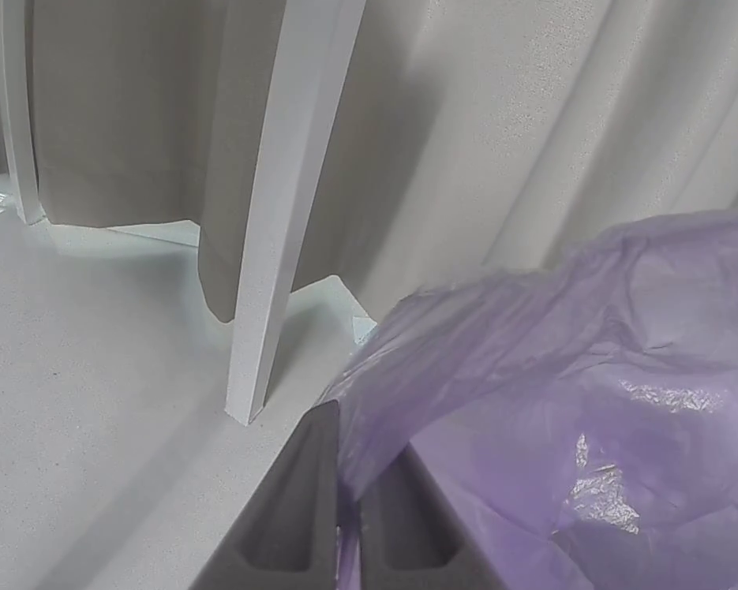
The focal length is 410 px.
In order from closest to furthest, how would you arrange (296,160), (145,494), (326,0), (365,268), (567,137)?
(326,0) < (296,160) < (145,494) < (567,137) < (365,268)

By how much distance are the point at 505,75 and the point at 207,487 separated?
39.8 centimetres

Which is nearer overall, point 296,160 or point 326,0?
point 326,0

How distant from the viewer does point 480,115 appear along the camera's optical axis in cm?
30.0

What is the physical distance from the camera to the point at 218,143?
289mm

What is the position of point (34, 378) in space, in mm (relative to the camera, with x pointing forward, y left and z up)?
(307, 299, -92)

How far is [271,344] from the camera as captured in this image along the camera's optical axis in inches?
11.09

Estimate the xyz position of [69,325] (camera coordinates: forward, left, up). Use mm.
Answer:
(354, 298, -44)

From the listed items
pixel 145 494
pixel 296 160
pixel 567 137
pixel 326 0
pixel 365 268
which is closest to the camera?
pixel 326 0

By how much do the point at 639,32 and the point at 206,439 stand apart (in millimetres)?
513

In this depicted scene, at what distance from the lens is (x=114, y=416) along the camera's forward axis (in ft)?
1.040

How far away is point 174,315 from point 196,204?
5.30 inches

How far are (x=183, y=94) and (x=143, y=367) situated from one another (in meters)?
0.269

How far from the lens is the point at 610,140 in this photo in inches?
12.98

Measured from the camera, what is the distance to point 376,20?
0.270m

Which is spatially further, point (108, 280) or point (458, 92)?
point (108, 280)

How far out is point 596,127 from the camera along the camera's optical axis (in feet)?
1.086

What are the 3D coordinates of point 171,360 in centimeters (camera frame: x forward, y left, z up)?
(37.2, 18.7, -6.9)

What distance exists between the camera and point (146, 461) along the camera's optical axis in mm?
304

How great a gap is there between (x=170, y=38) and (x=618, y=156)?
43.0cm

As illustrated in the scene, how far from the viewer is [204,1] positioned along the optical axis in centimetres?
28.2

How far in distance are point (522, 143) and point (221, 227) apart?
257 mm

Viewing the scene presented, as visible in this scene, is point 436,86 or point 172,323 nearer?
point 436,86
